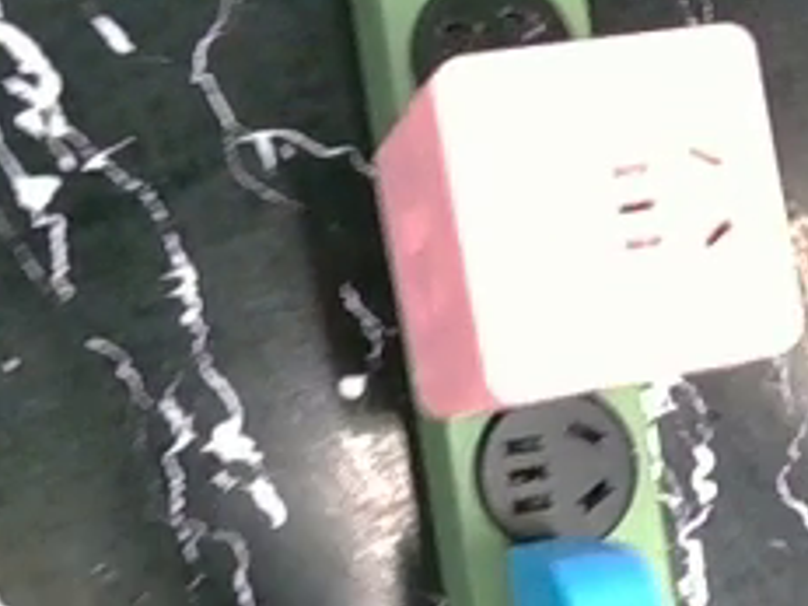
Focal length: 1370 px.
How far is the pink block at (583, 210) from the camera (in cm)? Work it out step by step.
True size ≈ 5.9 cm
Endpoints: (553, 46), (615, 384)
Apparent size = √((615 − 553)² + (384 − 46)²) = 344 px
Distance from the camera = focal length × true size / apparent size = 1370 × 5.9 / 344 = 23.5 cm
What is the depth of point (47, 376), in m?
0.303
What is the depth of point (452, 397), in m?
0.254
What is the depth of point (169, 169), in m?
0.309
